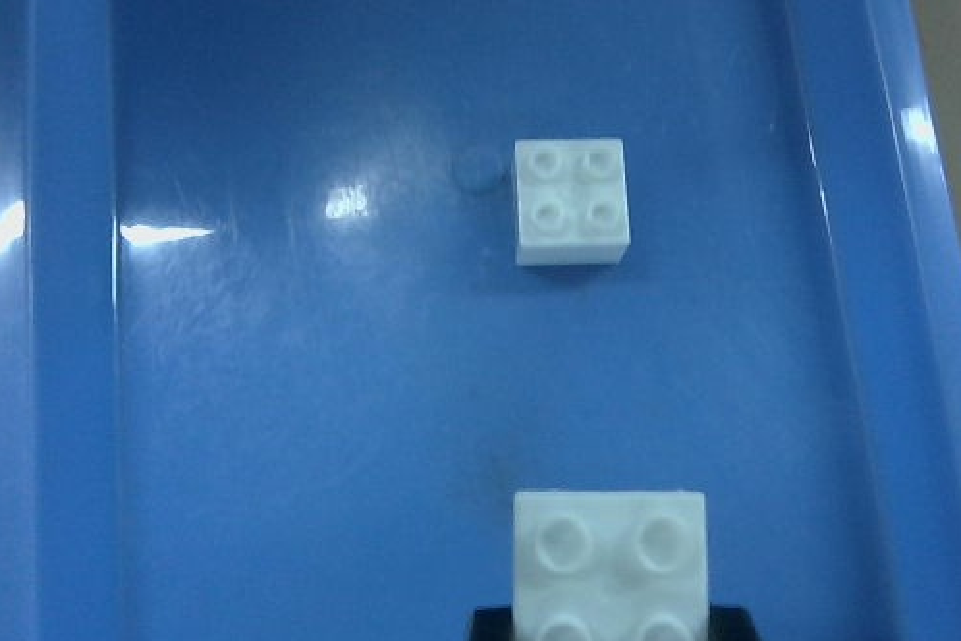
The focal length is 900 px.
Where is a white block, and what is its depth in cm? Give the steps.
Position in the image: (608, 566)
Edges: (514, 592), (707, 592)
Size in pixels = 707 - 514 = 193 px
Physical size ≈ 3.1 cm
Depth = focal length × physical size / size in pixels = 900 × 3.1 / 193 = 14.5 cm
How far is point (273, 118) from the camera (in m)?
0.274
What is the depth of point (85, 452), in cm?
24.4
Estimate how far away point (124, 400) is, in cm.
25.4
